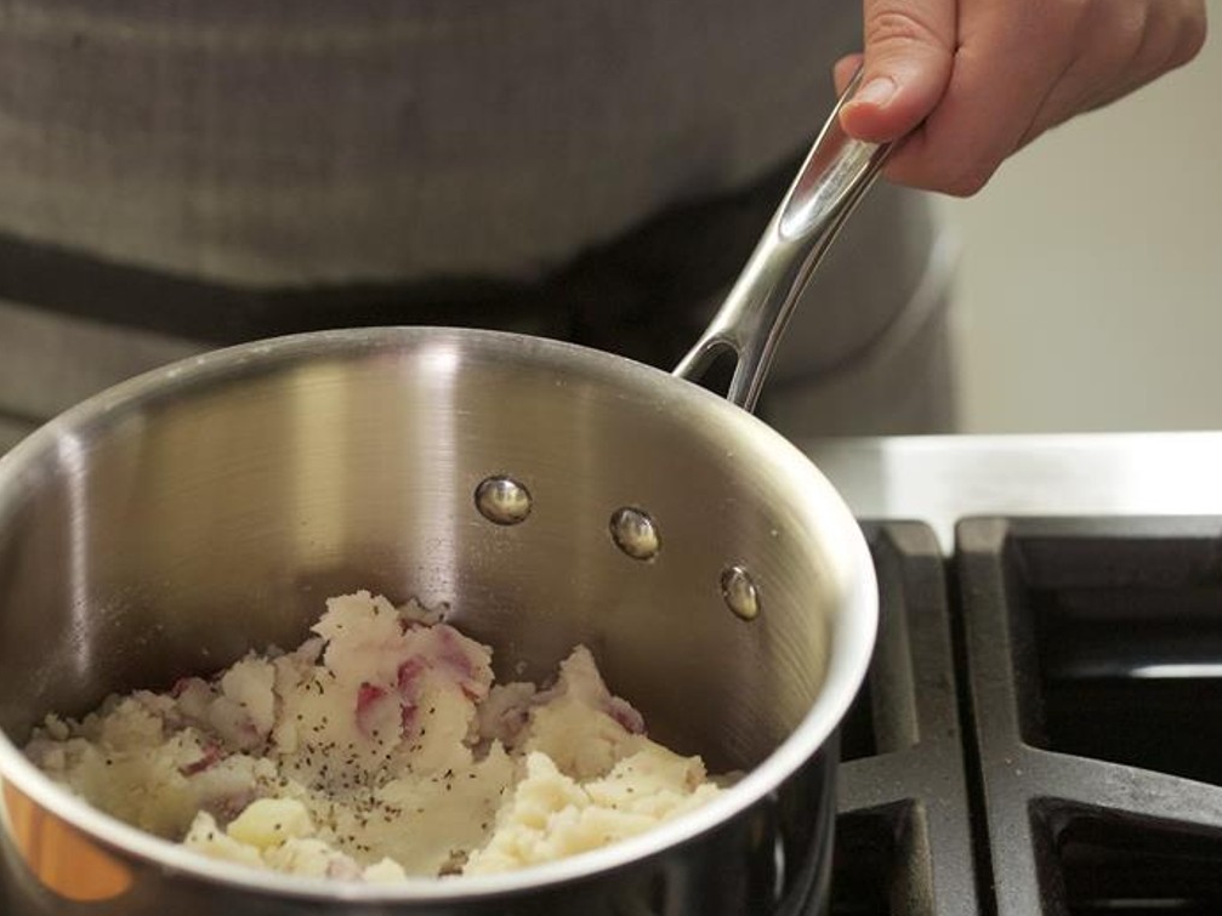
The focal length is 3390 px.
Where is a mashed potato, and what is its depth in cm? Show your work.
Location: (376, 756)
Edges: (28, 751), (705, 771)
Size in the image = sqrt((705 - 28)^2 + (771 - 751)^2) = 677 px
True size: about 15.0 cm
Distance = focal length * true size / size in the image = 3390 * 15.0 / 677 = 75.1 cm
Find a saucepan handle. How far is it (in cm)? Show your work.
Location: (786, 259)
Edges: (725, 394), (858, 74)
Size in the image = sqrt((858 - 725)^2 + (394 - 74)^2) = 347 px
True size: about 7.9 cm
Distance = focal length * true size / size in the image = 3390 * 7.9 / 347 = 77.2 cm
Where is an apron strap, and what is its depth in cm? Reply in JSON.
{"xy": [66, 279], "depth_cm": 103.1}
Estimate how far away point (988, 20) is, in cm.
81.4
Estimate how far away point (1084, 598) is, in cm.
82.4
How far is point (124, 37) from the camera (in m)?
0.98
